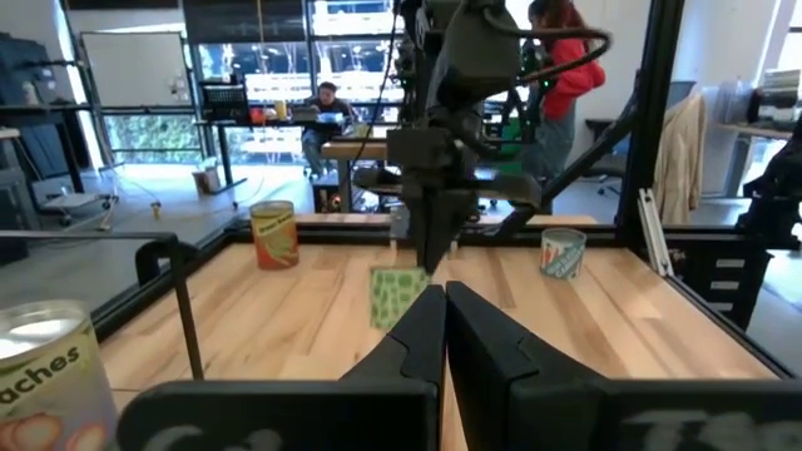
Which direction, right or left, do you sweep the grey-lidded can at x=57, y=400 to get it farther from the gripper, as the camera sees it?
(A) left (B) right
A

In a NumPy image array indexed as img[row, col] with row 0 at the top, is the row index of the grey-lidded can at x=57, y=400 larger than that of the larger silver lid at x=38, y=321?
(A) no (B) yes
B

